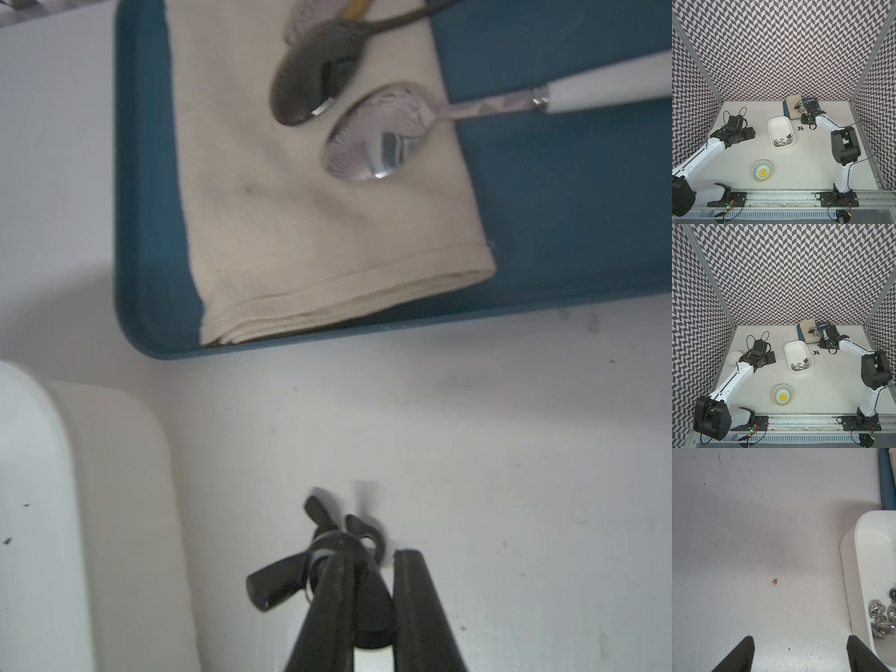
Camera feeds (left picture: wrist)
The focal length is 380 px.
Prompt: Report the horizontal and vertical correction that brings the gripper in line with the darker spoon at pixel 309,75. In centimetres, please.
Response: Left 1.7 centimetres / up 11.4 centimetres.

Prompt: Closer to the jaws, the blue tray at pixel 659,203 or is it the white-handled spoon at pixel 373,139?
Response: The white-handled spoon.

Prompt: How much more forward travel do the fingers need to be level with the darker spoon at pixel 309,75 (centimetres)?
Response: Around 14.5 centimetres.

